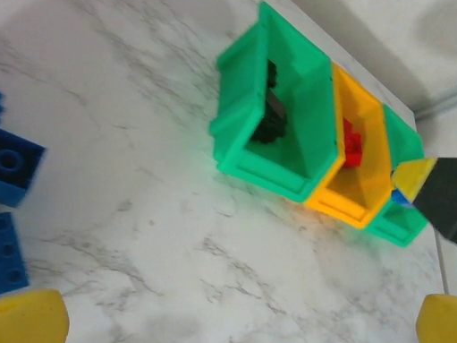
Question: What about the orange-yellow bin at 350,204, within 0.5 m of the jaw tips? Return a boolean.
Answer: true

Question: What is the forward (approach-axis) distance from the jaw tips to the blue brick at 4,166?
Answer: roughly 0.118 m

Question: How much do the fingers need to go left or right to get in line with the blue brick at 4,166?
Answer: left by 0.142 m

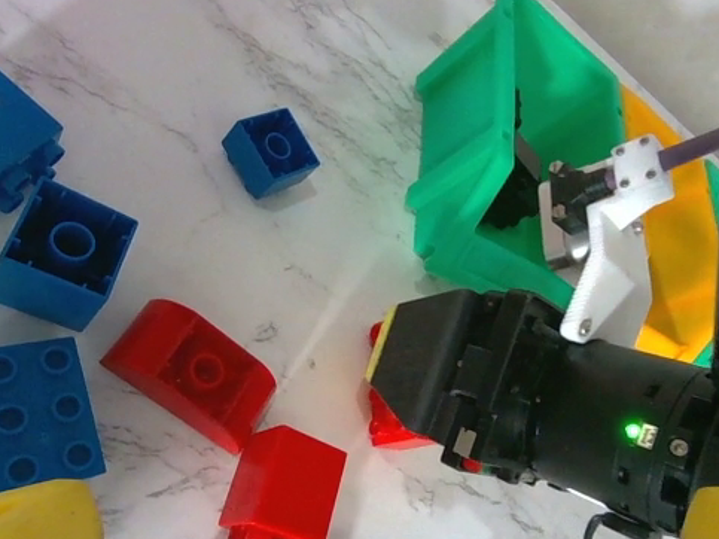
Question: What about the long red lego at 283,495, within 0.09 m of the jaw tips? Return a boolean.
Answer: false

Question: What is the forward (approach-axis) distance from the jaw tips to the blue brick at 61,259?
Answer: roughly 0.099 m

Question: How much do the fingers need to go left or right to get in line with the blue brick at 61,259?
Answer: left by 0.104 m

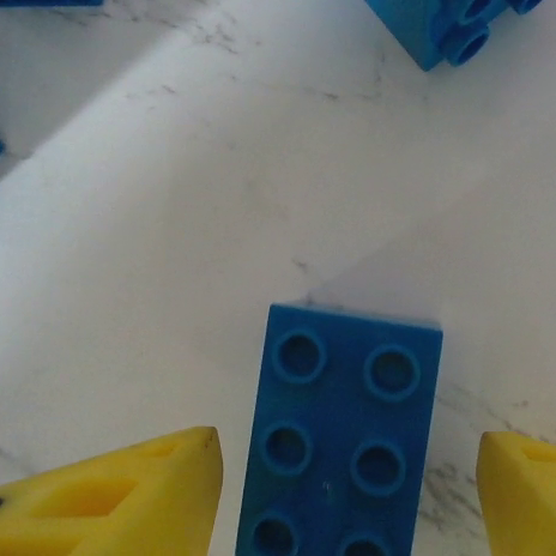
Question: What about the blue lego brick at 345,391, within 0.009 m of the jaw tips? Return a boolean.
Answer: false

